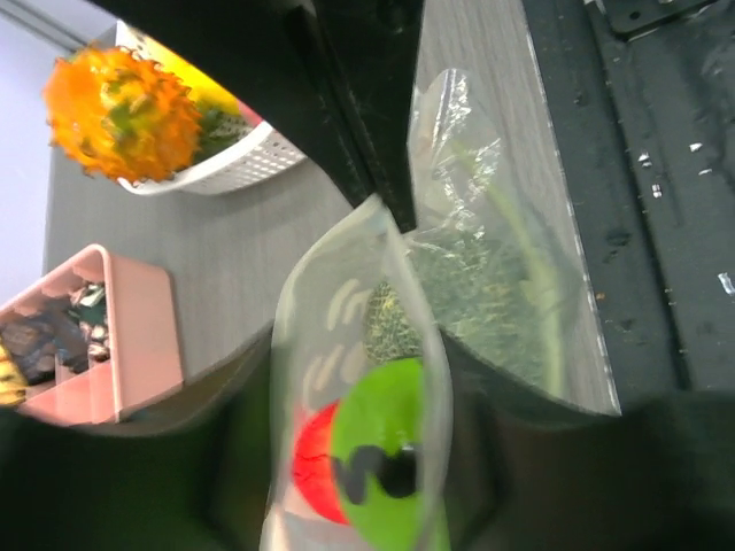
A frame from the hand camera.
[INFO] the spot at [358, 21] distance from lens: 7.2 cm.
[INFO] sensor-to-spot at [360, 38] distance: 7.5 cm.
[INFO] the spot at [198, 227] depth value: 50.2 cm.
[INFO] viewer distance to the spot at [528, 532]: 6.5 cm.
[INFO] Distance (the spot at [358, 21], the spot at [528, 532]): 8.2 cm.
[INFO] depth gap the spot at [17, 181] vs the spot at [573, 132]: 32.4 cm.
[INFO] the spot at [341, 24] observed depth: 7.2 cm.
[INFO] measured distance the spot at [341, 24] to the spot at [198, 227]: 46.9 cm.
